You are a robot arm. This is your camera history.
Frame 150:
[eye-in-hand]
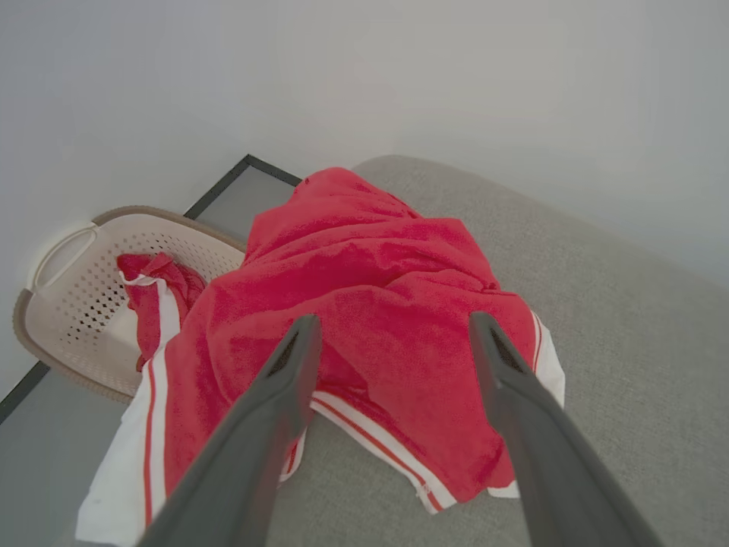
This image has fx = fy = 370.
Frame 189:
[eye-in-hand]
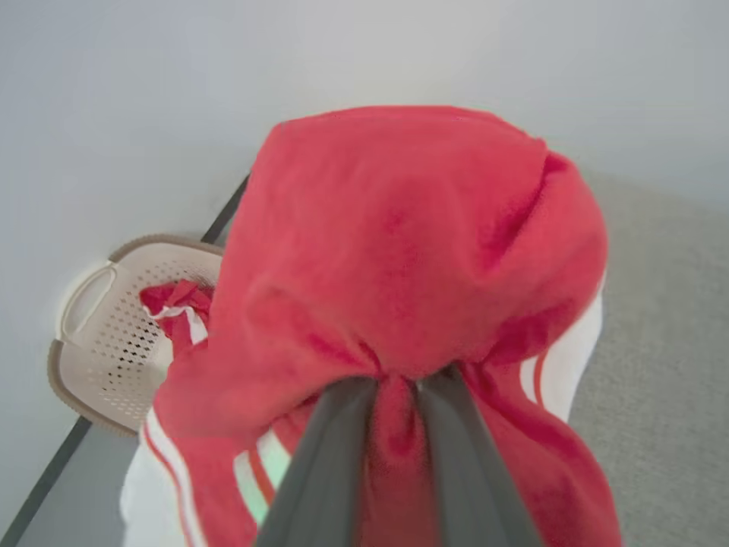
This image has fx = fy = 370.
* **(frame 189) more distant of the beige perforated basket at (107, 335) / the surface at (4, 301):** The beige perforated basket at (107, 335).
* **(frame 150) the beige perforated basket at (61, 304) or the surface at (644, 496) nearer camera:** The surface at (644, 496).
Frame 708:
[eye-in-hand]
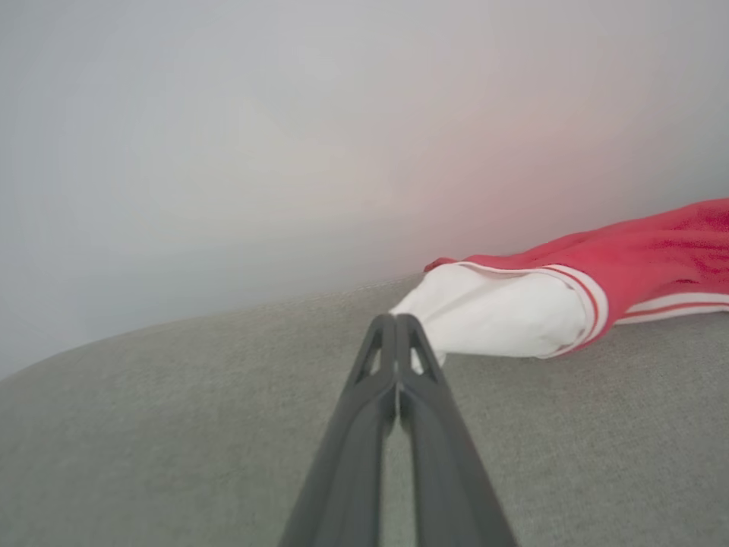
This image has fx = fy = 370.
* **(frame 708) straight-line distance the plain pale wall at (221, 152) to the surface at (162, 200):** 7.4 cm.
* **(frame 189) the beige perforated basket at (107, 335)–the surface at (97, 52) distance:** 36.2 cm.
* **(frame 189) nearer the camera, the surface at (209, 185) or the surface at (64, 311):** The surface at (64, 311).
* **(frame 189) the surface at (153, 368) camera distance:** 61.5 cm.
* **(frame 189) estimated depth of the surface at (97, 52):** 39.9 cm.
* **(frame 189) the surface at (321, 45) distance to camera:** 42.1 cm.
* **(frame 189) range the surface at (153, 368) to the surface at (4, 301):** 22.8 cm.
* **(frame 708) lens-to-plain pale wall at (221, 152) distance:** 29.4 cm.
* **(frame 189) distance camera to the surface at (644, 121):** 29.9 cm.
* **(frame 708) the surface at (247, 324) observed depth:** 27.5 cm.
